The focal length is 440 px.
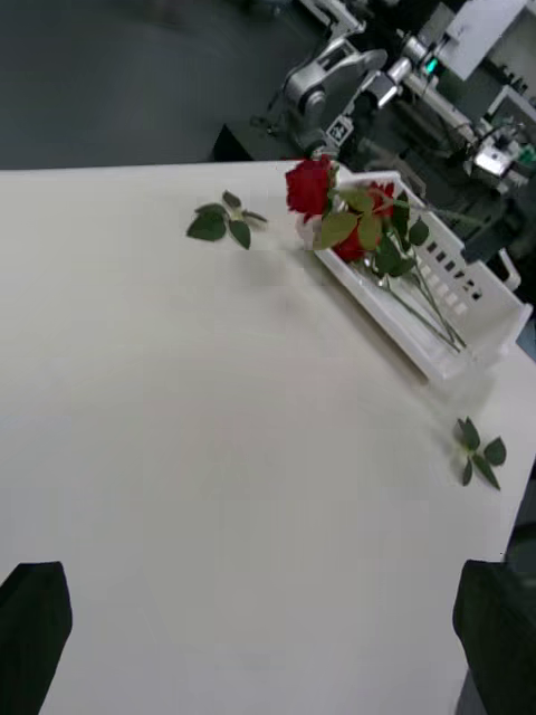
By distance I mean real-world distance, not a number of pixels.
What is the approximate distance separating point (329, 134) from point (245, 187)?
1.365m

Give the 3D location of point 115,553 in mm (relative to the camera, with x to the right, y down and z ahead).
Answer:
(-114, 150, 332)

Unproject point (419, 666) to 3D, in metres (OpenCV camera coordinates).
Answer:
(0.142, 0.286, 0.400)

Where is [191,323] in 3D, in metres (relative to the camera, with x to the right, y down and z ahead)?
(-0.086, -0.040, 0.509)

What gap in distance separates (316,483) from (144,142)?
2.168m

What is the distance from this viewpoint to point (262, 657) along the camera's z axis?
340 mm

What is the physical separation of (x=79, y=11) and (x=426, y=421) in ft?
10.656

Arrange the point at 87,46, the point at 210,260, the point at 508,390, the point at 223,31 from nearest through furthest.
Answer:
the point at 210,260
the point at 508,390
the point at 87,46
the point at 223,31

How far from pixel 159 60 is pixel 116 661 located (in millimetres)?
3275

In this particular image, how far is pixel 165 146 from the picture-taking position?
7.267 ft

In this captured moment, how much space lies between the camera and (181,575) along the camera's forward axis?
1.133ft

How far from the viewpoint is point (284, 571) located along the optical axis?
0.390m

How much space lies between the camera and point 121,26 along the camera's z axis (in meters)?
2.772

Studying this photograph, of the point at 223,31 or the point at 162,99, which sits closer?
the point at 162,99

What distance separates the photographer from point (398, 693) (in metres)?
0.376

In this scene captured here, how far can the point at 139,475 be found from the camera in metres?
0.375

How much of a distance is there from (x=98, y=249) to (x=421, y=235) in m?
0.571

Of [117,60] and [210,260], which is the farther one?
[117,60]

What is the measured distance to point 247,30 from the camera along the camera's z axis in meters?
4.020

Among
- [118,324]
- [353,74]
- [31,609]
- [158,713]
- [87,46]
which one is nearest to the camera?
[31,609]

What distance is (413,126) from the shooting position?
3.172 meters

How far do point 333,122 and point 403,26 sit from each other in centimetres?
45.4

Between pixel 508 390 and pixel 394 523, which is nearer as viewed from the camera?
pixel 394 523
